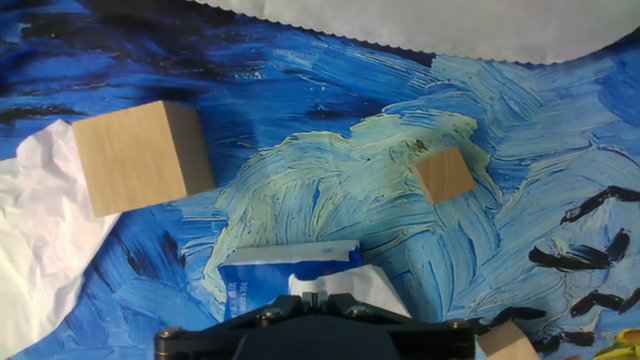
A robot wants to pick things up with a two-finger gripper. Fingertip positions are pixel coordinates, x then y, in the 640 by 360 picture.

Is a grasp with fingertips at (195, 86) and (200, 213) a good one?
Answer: Yes

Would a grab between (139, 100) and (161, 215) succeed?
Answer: Yes

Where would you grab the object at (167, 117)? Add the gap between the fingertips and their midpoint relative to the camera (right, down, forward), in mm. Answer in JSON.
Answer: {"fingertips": [[117, 102], [182, 213]], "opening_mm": 85, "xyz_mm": [-115, -12, 303]}

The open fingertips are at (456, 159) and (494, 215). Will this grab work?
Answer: No

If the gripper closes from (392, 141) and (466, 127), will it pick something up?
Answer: No

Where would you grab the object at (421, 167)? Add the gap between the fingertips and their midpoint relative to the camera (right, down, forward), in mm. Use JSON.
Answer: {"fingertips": [[403, 190], [472, 157]], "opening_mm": 53, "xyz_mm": [80, -1, 316]}

